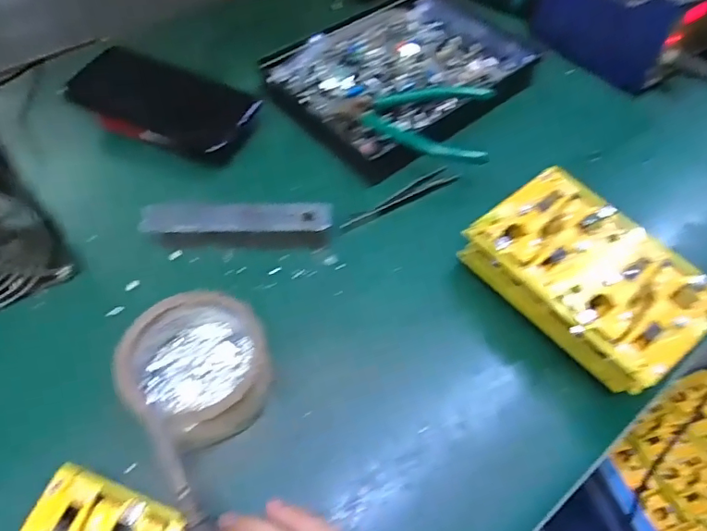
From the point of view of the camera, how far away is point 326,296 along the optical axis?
38.5cm

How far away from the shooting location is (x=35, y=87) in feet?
1.607

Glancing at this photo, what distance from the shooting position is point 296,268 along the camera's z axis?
1.287 ft

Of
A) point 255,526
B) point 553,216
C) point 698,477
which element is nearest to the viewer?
point 255,526

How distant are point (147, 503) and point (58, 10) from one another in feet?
8.555

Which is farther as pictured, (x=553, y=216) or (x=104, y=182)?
(x=104, y=182)

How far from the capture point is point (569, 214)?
349 millimetres

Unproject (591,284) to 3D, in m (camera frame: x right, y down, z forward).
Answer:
(0.150, 0.012, 0.323)

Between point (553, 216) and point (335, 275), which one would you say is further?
point (335, 275)

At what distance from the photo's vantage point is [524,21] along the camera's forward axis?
0.572 meters

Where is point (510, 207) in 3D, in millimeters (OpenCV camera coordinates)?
(108, -40, 354)

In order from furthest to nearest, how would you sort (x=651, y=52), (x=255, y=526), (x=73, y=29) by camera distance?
(x=73, y=29) → (x=651, y=52) → (x=255, y=526)

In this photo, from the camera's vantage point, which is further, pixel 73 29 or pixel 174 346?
pixel 73 29

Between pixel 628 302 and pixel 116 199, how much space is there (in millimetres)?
388

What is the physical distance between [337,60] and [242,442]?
362 millimetres

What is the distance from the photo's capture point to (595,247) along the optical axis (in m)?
0.336

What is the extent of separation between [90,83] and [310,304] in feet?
0.932

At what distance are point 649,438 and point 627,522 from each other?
5.86 inches

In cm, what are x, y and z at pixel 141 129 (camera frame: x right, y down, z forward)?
(-18.9, -12.2, 45.7)

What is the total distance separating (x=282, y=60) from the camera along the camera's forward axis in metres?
0.483

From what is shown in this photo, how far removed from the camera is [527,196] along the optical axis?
14.05 inches

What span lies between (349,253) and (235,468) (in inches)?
6.82

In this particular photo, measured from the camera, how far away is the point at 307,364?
0.368 m
